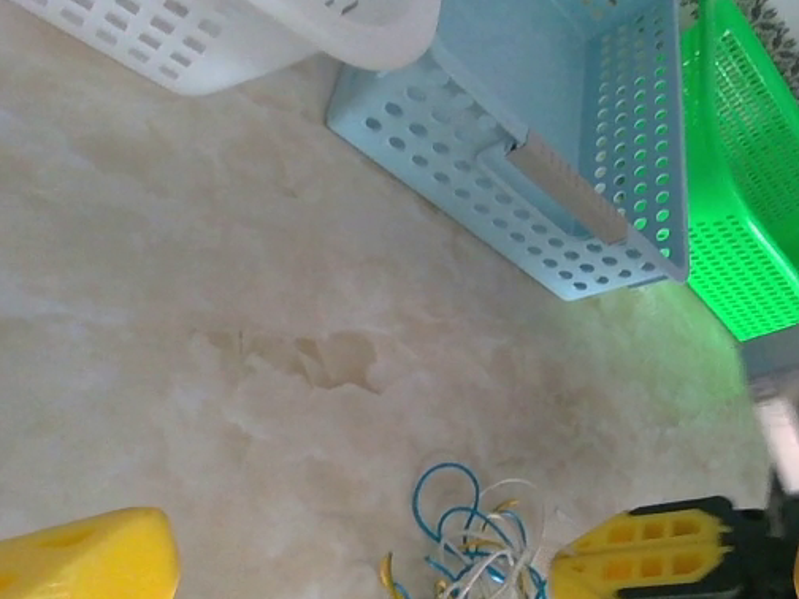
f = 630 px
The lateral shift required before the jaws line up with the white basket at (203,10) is 8.3 centimeters to the left.
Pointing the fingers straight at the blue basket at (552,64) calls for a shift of 5.1 centimeters to the right and 3.6 centimeters up.
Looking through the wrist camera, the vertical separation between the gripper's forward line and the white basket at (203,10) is 7.3 centimeters up.
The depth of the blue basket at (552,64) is 47.6 centimeters.
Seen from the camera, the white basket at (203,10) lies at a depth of 18.1 centimeters.
